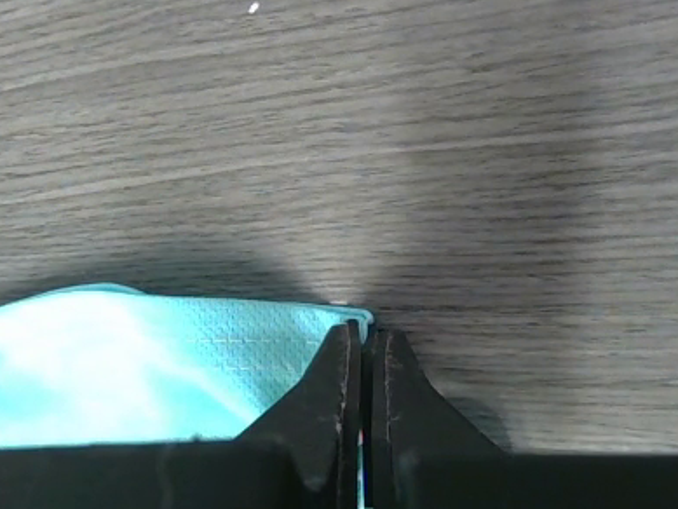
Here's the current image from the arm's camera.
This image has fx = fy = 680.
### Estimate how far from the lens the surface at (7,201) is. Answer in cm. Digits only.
18.2

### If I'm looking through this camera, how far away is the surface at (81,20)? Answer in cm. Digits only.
15.6

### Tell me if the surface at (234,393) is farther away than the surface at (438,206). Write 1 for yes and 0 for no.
1

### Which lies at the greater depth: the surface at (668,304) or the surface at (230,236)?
surface at (230,236)

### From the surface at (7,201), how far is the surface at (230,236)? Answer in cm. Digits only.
6.7

